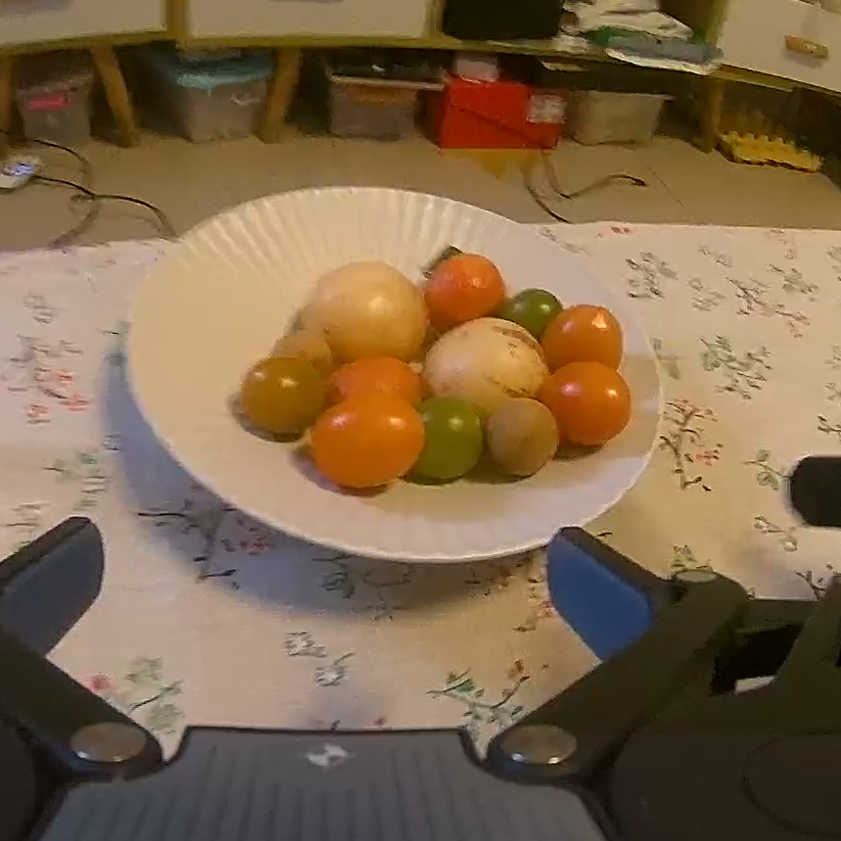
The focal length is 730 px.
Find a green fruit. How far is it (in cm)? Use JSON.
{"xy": [446, 438], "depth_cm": 24.6}
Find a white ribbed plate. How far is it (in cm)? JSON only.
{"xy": [231, 281], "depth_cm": 31.0}
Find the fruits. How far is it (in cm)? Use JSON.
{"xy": [427, 369], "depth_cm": 27.5}
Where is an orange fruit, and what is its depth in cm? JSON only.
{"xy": [365, 440], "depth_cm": 23.1}
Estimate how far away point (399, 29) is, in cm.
101.0
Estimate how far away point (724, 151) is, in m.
1.289
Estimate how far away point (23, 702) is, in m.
0.065
